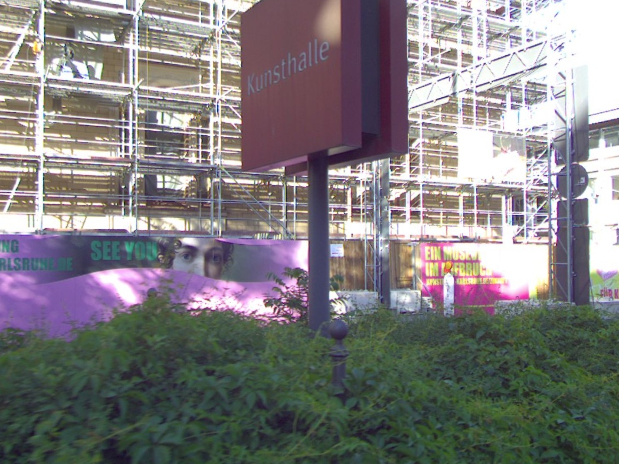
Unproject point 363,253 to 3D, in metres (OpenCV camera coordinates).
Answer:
(1.34, 0.51, 14.97)

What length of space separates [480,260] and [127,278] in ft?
32.9

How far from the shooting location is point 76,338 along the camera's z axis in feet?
34.8

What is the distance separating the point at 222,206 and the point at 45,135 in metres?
6.07

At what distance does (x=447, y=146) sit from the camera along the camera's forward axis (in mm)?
24968

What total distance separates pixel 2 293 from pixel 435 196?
18168 millimetres

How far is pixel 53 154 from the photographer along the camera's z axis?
14877 millimetres

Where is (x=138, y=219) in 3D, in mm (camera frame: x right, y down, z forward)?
(-5483, -393, 18275)

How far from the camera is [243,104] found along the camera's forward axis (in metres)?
5.23

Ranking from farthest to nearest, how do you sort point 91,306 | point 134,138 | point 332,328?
point 134,138, point 91,306, point 332,328

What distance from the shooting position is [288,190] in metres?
21.2

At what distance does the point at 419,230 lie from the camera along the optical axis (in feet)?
78.8

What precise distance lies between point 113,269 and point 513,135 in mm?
17135

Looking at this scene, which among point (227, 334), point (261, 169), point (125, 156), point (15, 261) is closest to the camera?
point (261, 169)

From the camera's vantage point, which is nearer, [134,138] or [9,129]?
[9,129]

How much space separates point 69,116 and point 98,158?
8.54 ft

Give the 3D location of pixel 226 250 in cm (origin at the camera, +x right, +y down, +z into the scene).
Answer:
(-178, 39, 1247)

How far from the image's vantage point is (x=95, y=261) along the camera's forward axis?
10855mm

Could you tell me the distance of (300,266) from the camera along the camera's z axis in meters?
13.7

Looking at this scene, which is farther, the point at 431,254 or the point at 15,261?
the point at 431,254

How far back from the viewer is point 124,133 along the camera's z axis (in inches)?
736

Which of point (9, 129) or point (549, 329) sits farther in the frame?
point (9, 129)

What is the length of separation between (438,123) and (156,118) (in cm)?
1012
